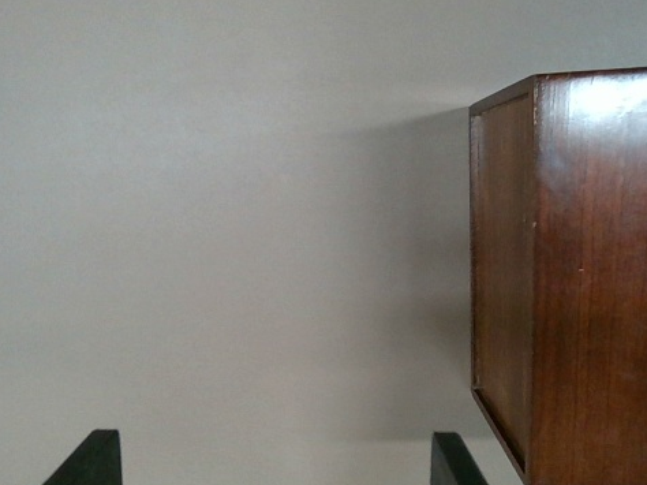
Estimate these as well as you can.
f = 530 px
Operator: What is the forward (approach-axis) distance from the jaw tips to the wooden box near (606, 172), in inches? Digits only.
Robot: 9.8
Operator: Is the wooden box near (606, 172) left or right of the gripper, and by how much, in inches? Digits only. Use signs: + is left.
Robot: -9.4
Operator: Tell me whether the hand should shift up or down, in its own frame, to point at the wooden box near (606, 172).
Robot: up
